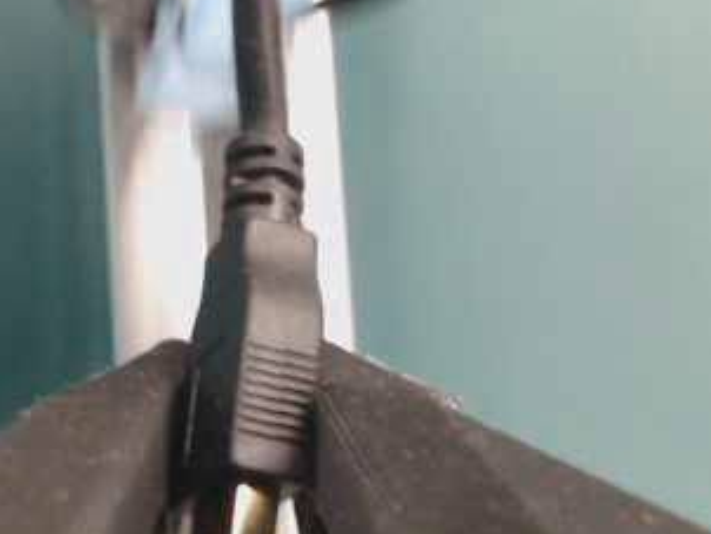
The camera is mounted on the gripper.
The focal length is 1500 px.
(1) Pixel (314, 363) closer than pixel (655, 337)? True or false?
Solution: True.
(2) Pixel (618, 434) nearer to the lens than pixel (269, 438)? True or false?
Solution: False.
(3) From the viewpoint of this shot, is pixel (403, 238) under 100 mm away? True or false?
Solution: False.
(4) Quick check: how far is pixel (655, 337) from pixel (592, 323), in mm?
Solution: 9 mm.
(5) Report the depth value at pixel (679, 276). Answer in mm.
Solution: 224 mm.
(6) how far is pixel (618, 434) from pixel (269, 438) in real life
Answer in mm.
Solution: 98 mm.
